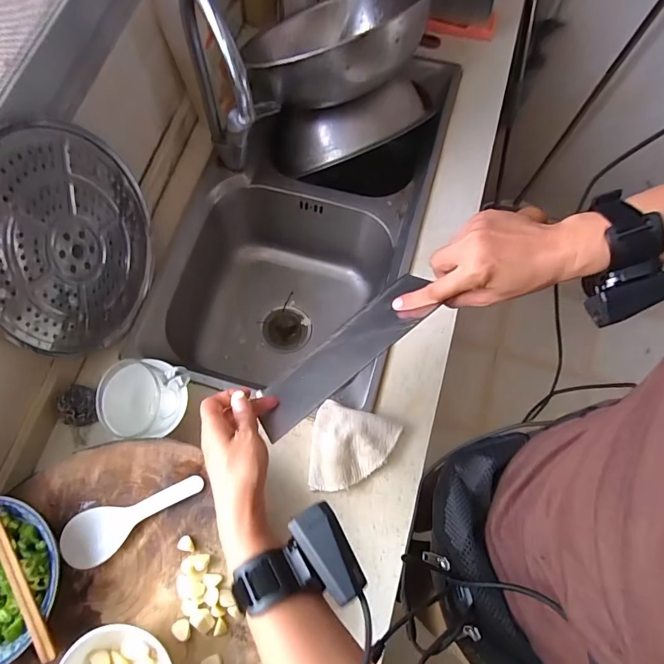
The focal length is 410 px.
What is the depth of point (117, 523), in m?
0.477
